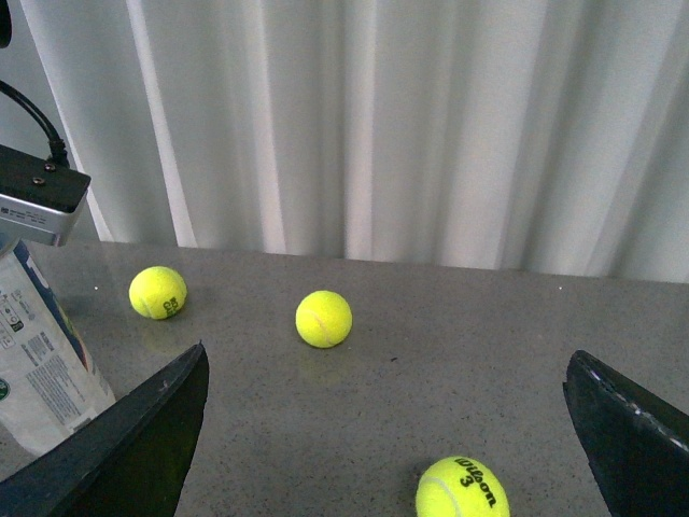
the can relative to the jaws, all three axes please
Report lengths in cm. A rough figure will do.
left 23 cm / down 16 cm / forward 15 cm

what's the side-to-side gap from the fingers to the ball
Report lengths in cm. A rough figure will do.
right 8 cm

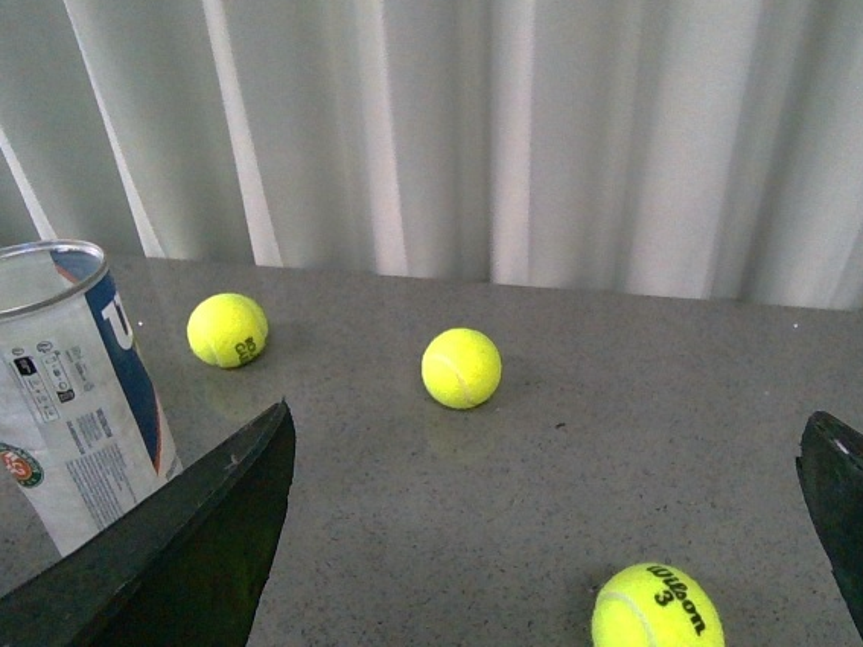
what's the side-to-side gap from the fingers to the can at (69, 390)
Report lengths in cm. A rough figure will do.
left 21 cm

